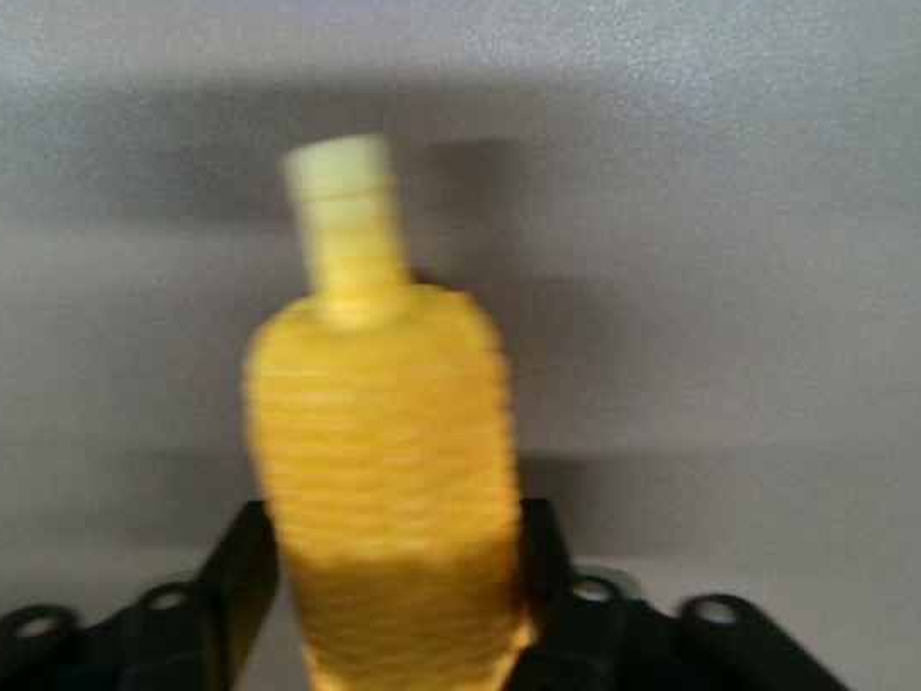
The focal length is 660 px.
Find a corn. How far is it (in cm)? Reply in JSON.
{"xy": [375, 377], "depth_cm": 11.6}
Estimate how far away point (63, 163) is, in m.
0.14
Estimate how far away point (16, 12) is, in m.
0.13
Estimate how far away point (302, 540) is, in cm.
12.5
